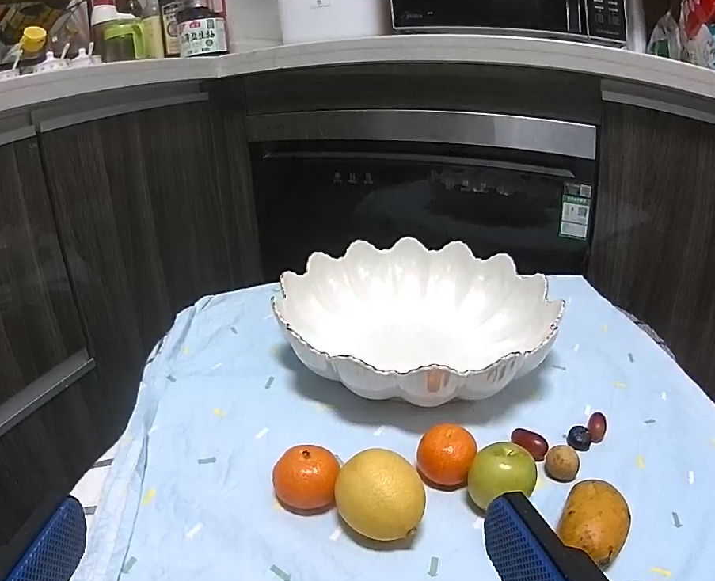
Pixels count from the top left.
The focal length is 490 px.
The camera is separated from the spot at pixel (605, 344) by fifty centimetres.
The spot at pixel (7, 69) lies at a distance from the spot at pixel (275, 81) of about fifty-two centimetres.
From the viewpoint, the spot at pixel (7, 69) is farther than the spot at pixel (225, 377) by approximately twenty-three centimetres.
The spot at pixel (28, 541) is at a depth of seven centimetres.
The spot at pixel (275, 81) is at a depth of seventy-eight centimetres.
